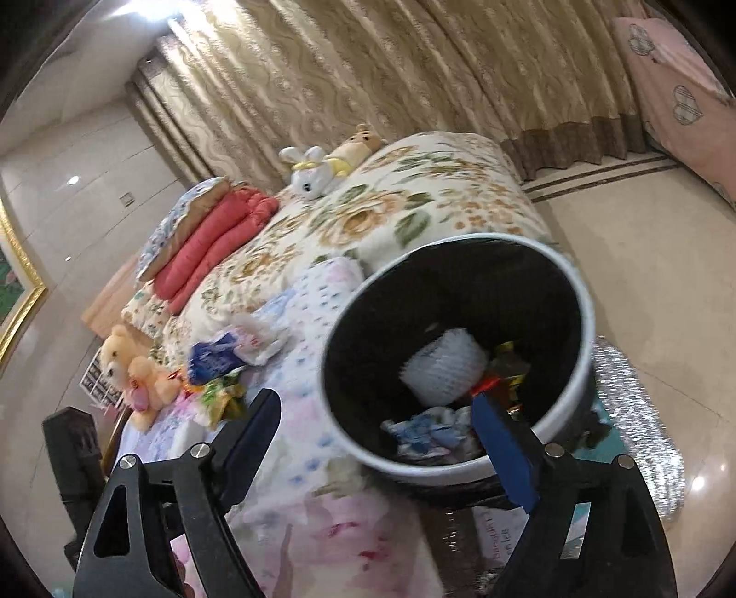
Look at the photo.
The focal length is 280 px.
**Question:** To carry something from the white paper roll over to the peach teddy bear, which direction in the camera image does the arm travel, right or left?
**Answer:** Left.

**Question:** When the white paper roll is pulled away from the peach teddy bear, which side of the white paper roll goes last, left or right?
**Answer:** Left.

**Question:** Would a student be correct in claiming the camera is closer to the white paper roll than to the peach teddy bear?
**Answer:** Yes.

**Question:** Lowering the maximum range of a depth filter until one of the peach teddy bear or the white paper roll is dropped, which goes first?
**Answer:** The peach teddy bear.

